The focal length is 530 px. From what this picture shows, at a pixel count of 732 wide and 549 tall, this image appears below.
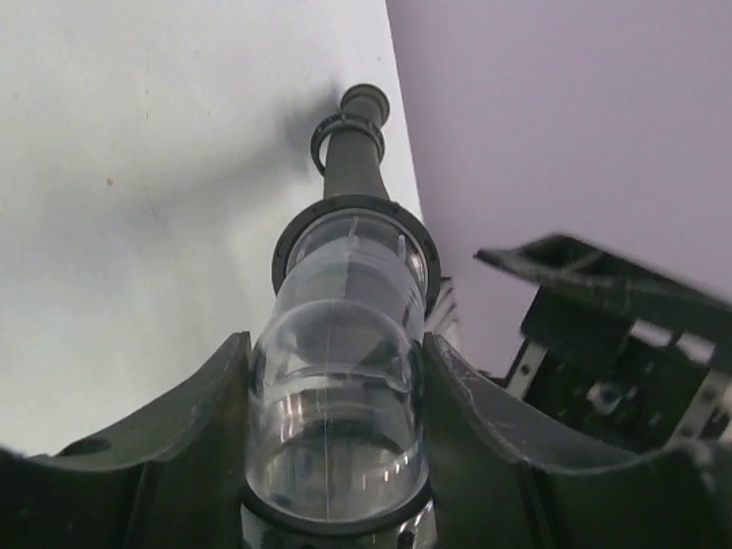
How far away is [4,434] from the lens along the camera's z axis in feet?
0.842

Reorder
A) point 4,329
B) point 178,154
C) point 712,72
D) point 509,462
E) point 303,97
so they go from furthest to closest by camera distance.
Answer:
point 712,72 → point 303,97 → point 178,154 → point 4,329 → point 509,462

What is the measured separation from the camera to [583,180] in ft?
2.489

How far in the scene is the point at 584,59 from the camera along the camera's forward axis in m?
0.704

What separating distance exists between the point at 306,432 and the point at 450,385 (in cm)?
3.2

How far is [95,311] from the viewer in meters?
0.306

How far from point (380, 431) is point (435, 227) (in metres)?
0.778

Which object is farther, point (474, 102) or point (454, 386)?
point (474, 102)

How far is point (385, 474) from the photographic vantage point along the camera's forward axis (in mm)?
116

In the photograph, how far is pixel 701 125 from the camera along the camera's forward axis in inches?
26.54

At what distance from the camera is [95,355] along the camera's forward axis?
305 mm

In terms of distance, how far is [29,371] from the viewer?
0.269 m

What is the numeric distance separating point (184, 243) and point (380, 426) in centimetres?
29.1

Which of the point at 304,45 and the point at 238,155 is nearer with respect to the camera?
the point at 238,155

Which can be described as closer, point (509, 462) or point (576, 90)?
point (509, 462)

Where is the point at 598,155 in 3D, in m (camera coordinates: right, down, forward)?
(0.318, -0.163, 0.738)

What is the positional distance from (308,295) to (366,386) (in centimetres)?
4.0

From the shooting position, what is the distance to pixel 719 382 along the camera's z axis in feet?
0.788

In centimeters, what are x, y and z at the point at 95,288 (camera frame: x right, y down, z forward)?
(-15.9, 0.8, 30.7)

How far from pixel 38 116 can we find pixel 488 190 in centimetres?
65.4

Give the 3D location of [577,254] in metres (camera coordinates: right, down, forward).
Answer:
(0.105, -0.010, 0.267)

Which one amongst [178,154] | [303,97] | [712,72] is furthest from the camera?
[712,72]

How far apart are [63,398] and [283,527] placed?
23.0 cm
